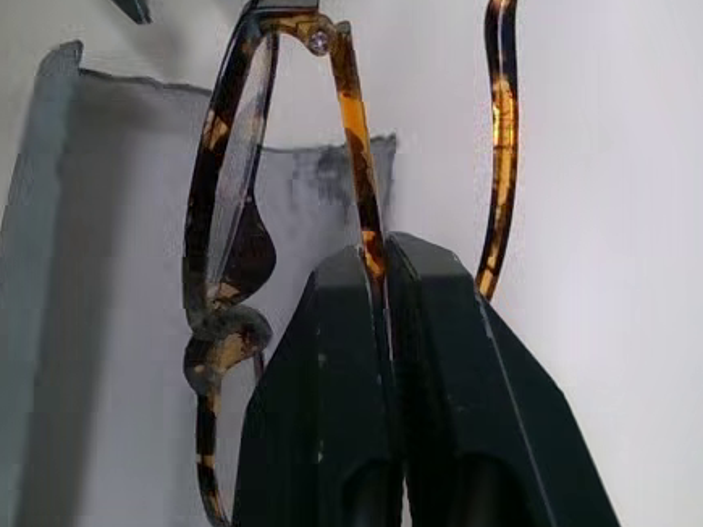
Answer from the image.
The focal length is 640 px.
the spot at 267,385 z-depth:
69 mm
the spot at 475,390 vs the spot at 361,257 farther:
The spot at 361,257
depth at the spot at 338,348:
68 mm
lens-to-spot at 464,314 distance:
73 mm
distance camera to the spot at 503,366:
69 mm
the spot at 333,382 depth (from camera):
64 mm
